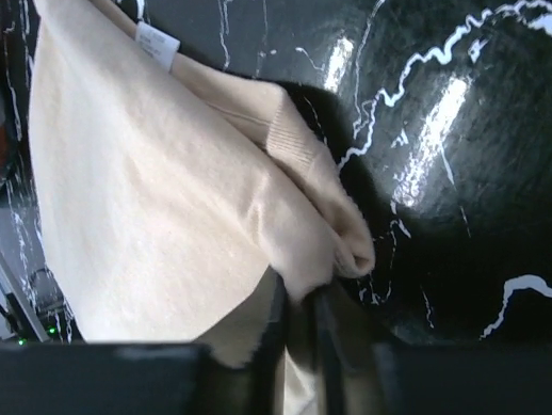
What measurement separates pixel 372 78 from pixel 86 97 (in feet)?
0.483

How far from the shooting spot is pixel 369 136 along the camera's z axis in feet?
0.402

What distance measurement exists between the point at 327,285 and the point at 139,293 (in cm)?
13.5

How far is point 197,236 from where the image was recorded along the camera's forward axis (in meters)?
0.170

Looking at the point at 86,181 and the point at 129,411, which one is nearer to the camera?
the point at 129,411

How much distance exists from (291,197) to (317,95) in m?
0.034

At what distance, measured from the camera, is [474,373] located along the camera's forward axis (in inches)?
1.22

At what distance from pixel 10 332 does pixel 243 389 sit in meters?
0.771

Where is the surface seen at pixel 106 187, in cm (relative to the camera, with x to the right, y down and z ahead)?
(-8.6, -1.0, 21.7)

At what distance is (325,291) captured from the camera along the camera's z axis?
110 millimetres

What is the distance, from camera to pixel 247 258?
0.503 feet

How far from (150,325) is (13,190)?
0.360 metres

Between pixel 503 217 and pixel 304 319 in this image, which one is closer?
pixel 503 217

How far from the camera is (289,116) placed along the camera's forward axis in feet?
0.447

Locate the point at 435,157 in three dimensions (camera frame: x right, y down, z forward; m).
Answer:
(0.043, -0.013, 0.109)

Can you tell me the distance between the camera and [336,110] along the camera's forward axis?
0.129 meters

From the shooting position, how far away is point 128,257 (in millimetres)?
218

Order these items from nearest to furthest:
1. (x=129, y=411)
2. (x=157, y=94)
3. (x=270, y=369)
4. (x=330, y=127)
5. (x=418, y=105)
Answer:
(x=129, y=411) < (x=270, y=369) < (x=418, y=105) < (x=330, y=127) < (x=157, y=94)

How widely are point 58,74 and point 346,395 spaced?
23.4 cm

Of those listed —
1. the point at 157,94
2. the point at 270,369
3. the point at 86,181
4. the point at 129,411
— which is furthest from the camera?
the point at 86,181

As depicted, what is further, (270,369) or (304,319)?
(304,319)

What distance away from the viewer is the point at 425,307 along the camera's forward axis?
122 millimetres

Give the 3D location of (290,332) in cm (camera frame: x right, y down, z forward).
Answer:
(0.4, 3.6, 12.1)
